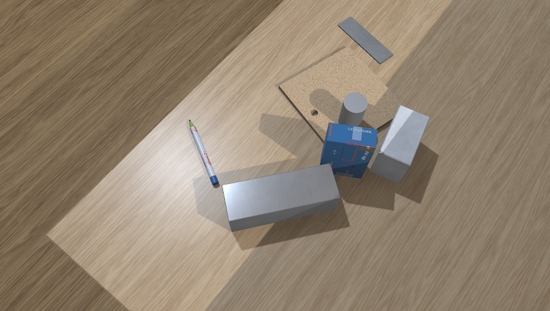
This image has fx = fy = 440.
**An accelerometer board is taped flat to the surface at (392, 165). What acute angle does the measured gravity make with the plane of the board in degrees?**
Roughly 0 deg

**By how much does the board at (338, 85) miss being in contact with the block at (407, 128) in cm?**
Roughly 0.6 cm

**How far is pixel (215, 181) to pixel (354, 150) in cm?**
Roughly 22.6 cm

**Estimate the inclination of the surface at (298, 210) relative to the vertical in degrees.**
Roughly 0 deg

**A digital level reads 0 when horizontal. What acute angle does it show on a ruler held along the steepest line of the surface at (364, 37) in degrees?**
Roughly 0 deg

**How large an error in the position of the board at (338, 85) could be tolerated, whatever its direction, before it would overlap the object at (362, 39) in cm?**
Roughly 2.2 cm

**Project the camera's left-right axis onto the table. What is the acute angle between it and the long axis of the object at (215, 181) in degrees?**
Roughly 66 deg

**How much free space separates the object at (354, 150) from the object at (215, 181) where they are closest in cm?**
Roughly 16.3 cm

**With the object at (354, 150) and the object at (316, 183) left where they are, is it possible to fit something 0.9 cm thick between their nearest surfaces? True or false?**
False

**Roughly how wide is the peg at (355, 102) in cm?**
Roughly 3.8 cm

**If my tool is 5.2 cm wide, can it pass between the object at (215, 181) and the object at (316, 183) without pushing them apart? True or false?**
False

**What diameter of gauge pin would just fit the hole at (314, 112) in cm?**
Roughly 1.3 cm

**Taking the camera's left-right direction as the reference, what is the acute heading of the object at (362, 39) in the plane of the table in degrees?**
Roughly 51 deg

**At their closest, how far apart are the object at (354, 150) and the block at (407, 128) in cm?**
Roughly 1.2 cm

